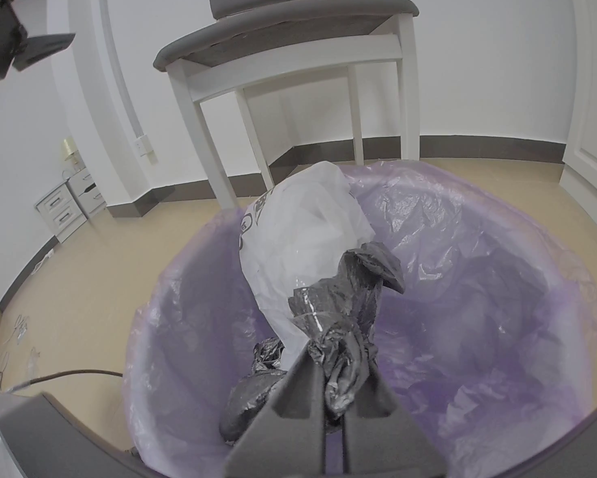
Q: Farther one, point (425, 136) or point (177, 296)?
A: It's point (425, 136).
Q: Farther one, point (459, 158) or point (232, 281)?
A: It's point (459, 158).
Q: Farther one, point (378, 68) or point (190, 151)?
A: It's point (190, 151).
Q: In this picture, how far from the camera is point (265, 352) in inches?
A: It's about 5.0 inches away.
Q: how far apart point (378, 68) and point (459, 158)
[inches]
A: About 18.5 inches, straight-line.
